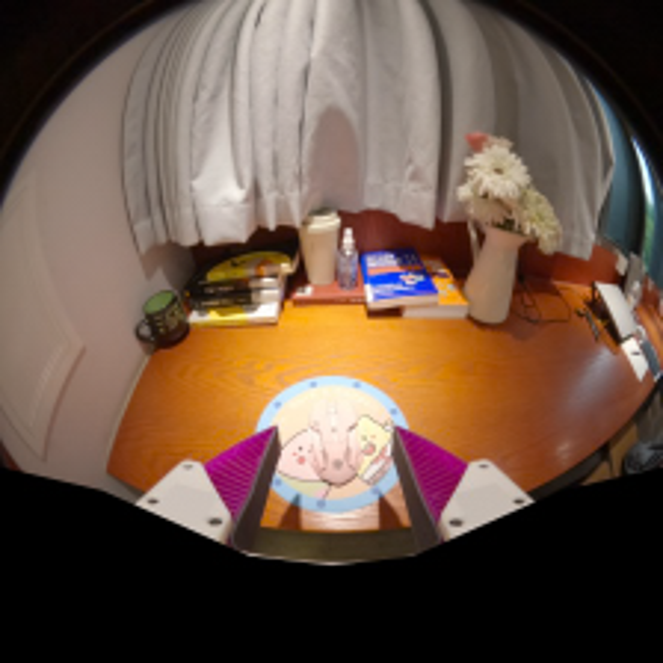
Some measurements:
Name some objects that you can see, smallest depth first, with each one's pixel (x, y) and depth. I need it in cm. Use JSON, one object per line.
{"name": "white flower", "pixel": [492, 170], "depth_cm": 28.6}
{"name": "pink flower", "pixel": [478, 140], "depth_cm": 29.7}
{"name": "round cartoon placemat", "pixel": [335, 433], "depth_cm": 30.1}
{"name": "white flower", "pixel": [489, 211], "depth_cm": 34.9}
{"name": "dark green mug", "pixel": [164, 324], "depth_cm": 44.5}
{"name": "white flower vase", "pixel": [489, 279], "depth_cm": 45.4}
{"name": "beige cup", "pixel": [321, 232], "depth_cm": 48.5}
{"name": "orange book", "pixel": [451, 300], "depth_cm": 50.5}
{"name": "clear spray bottle", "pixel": [347, 253], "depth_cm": 50.6}
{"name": "black book", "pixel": [244, 297], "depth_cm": 52.4}
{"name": "black book", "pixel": [232, 288], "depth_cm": 52.7}
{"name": "blue book", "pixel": [398, 276], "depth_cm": 54.4}
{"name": "black book", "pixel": [238, 264], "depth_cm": 54.7}
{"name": "orange book", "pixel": [309, 294], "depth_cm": 56.3}
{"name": "black cable", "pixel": [525, 291], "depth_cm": 59.3}

